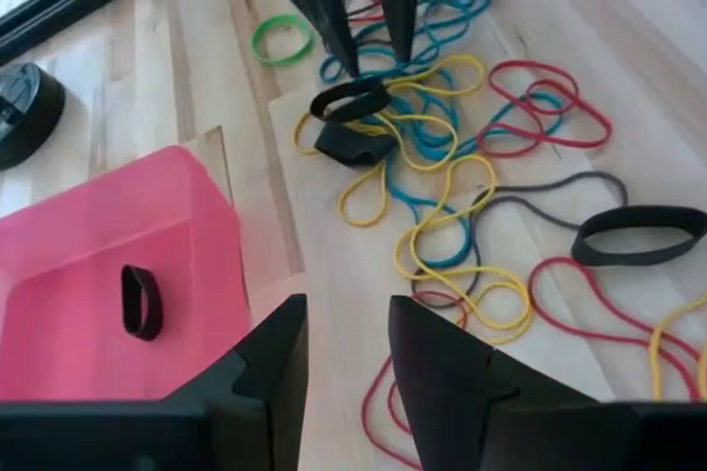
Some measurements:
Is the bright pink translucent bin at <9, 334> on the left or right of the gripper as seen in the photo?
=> left
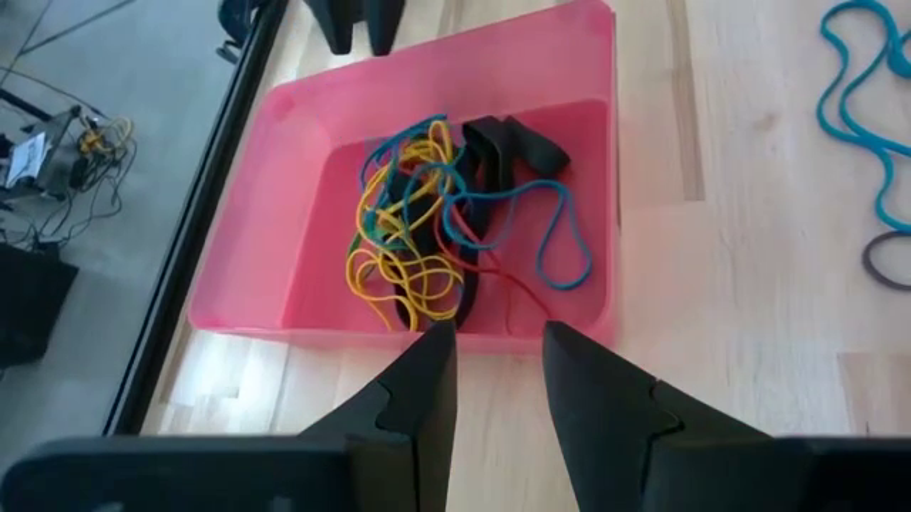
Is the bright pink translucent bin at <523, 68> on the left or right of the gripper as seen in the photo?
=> right
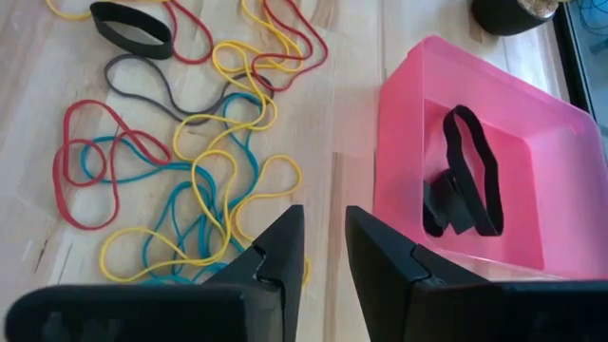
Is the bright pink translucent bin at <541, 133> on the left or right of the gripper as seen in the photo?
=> right
